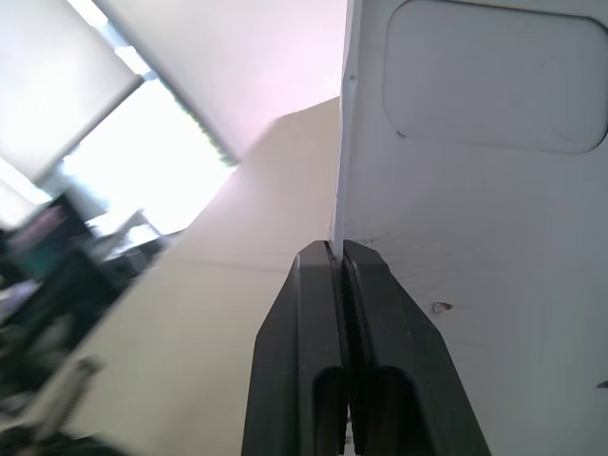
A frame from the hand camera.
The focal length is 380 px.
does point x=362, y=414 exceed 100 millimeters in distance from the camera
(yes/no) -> no
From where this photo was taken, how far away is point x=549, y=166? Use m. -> That's 0.112 meters.
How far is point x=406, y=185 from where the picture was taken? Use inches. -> Looks like 4.1 inches.
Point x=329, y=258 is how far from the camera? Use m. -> It's roughly 0.084 meters from the lens.
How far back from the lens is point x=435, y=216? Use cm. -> That's 10.4 centimeters.
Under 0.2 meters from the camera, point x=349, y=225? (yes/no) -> yes
